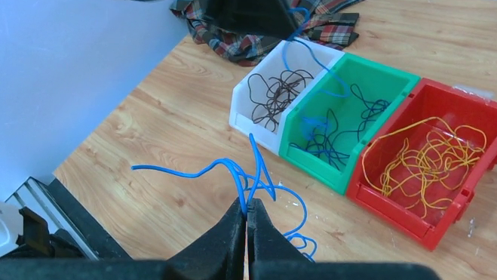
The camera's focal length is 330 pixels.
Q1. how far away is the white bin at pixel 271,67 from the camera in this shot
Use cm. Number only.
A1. 55.2

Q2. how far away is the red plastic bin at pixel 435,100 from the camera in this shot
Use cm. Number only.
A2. 42.1

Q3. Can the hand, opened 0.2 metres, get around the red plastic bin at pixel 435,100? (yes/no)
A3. Yes.

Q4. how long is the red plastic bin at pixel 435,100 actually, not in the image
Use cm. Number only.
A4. 18.3

